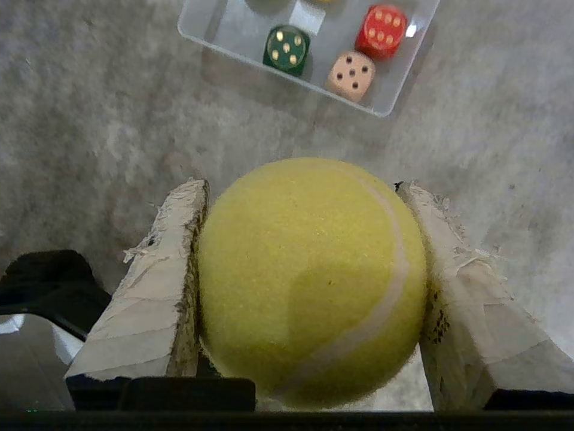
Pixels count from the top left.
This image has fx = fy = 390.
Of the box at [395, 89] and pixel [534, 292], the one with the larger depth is pixel [534, 292].
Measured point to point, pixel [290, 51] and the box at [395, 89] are 13.4 centimeters apart.
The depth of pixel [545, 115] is 52.1 centimeters.
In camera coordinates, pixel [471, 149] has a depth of 52.8 centimeters.
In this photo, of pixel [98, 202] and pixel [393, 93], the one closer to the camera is pixel [393, 93].
